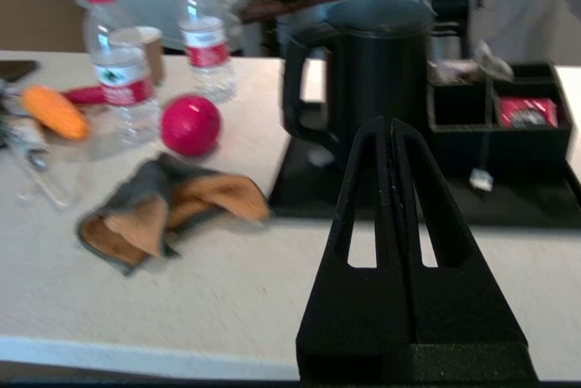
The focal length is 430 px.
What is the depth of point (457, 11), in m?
1.559
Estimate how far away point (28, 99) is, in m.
0.615
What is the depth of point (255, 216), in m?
0.454
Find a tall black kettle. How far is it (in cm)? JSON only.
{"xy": [372, 33], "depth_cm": 43.7}
